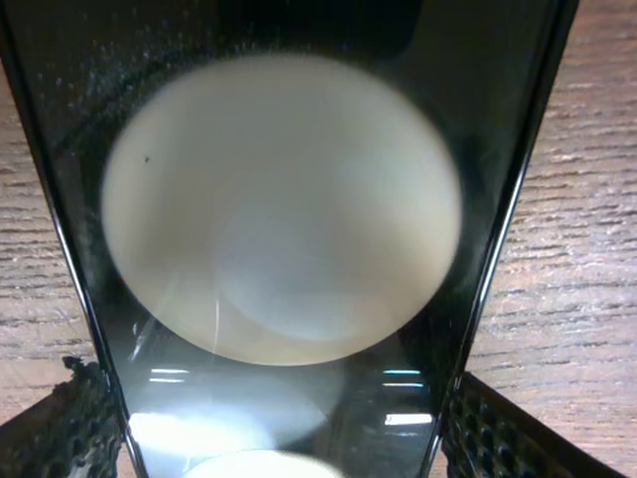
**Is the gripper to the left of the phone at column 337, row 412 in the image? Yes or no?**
yes

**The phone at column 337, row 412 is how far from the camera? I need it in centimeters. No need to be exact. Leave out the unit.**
9

